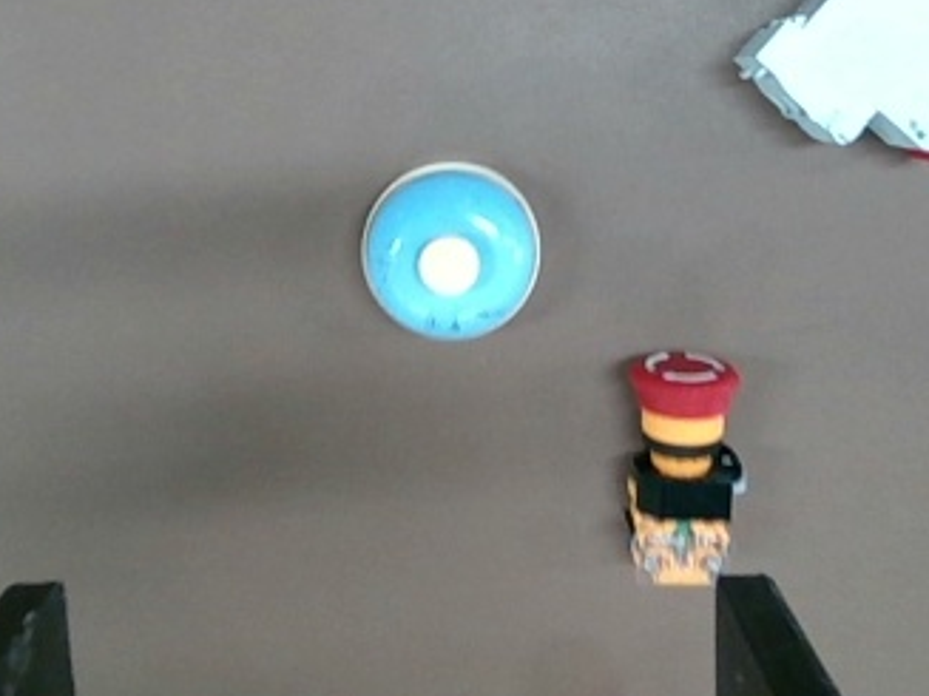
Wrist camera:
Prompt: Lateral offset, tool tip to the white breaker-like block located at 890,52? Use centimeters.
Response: 15.3 centimeters to the right

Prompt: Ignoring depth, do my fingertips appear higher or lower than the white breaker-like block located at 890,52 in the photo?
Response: Lower

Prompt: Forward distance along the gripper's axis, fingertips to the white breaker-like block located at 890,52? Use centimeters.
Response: Roughly 20.5 centimeters

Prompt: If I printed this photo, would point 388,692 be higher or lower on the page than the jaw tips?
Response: Lower

